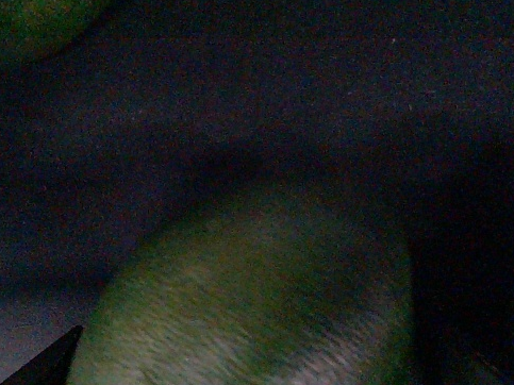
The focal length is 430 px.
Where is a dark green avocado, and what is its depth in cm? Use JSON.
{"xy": [242, 354], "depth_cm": 6.3}
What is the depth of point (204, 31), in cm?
11.7
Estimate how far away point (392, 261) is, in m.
0.075
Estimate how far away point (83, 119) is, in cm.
11.6
